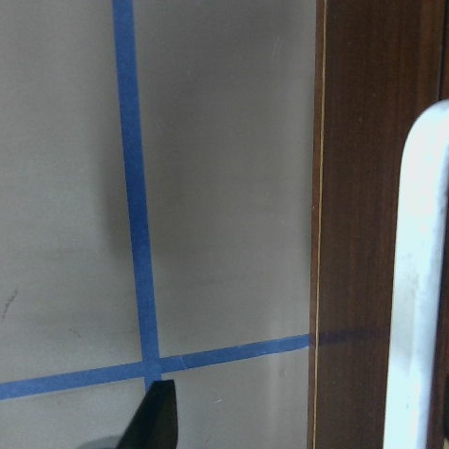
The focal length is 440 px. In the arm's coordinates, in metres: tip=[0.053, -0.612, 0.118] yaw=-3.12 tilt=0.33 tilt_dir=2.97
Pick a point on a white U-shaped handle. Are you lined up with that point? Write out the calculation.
White U-shaped handle: pixel (438, 128)
Where the gripper would land: (233, 291)
Offset right in the picture ~ 0.021 m
Offset up in the picture ~ 0.090 m
Picture right, in the arm's axes = (cos(yaw), sin(yaw)) = (cos(-3.12), sin(-3.12)) = (-1.000, -0.022)
Picture up, in the arm's axes = (-sin(yaw), cos(yaw)) = (0.022, -1.000)
Move = offset right * picture right + offset up * picture up = 0.021 * (-1.000, -0.022) + 0.090 * (0.022, -1.000) = (-0.019, -0.090) m
Target = tip + move = (0.053, -0.612) + (-0.019, -0.090) = (0.034, -0.702) m
Distance to move = sqrt((-0.019)**2 + (-0.090)**2) = 0.092 m
Lined up (within 0.02 m)? 0.092 >= 0.02, so no
